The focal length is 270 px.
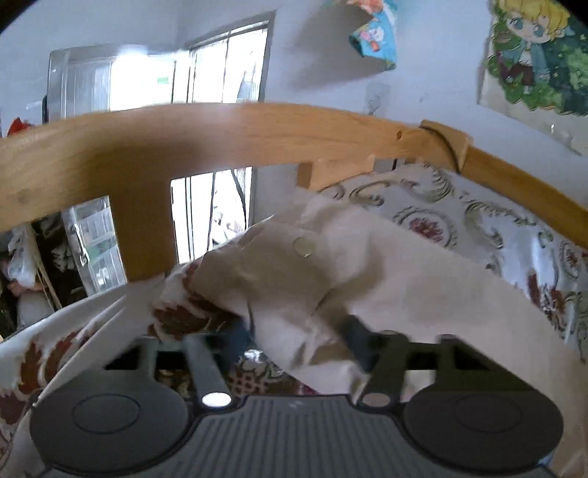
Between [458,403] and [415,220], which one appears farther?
[415,220]

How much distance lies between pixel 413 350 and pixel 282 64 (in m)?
1.120

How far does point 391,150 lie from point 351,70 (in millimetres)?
479

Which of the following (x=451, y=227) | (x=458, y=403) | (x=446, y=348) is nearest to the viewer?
(x=458, y=403)

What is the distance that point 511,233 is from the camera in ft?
0.913

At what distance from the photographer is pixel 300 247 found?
173 millimetres

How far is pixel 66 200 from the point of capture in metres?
0.110

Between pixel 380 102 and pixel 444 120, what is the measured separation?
199 millimetres

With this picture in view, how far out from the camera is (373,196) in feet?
1.005

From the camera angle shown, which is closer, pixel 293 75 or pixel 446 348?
pixel 446 348

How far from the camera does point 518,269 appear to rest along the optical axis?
0.259m

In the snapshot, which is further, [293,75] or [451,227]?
[293,75]

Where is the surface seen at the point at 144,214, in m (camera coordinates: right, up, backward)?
(-0.098, 0.026, -0.156)

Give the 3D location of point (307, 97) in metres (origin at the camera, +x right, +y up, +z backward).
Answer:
(0.038, 0.543, -0.840)

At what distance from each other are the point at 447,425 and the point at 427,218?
279 millimetres

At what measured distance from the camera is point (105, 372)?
0.199ft

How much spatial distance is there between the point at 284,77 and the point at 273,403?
110.8cm

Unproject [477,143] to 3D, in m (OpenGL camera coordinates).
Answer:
(0.393, 0.241, -0.464)

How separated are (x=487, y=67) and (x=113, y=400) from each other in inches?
28.26

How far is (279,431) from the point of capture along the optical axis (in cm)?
4.9

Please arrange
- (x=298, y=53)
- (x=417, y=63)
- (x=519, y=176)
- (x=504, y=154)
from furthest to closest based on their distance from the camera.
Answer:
(x=298, y=53)
(x=417, y=63)
(x=504, y=154)
(x=519, y=176)

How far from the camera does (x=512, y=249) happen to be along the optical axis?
26.7 cm

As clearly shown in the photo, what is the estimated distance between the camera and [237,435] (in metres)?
0.047
